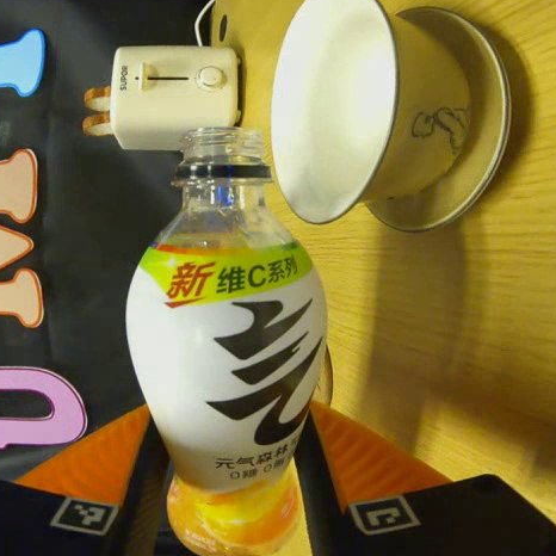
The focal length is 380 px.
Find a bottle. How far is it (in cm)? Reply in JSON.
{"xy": [226, 316], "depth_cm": 8.2}
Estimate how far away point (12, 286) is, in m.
0.631
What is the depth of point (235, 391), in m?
0.084
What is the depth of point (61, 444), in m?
0.659
